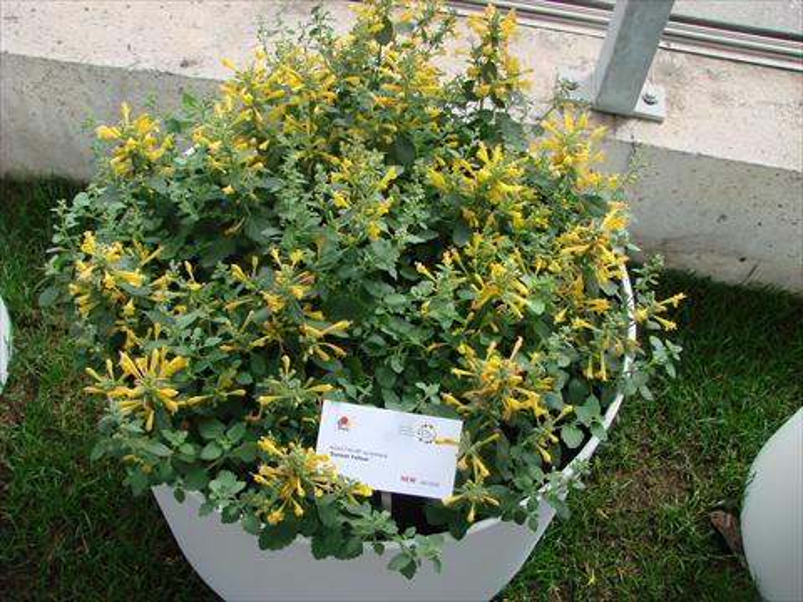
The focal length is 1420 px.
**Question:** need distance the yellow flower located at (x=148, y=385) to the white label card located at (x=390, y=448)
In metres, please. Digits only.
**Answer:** 0.2

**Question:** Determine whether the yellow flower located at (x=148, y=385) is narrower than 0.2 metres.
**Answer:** yep

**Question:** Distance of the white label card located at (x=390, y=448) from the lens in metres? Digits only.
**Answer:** 1.3

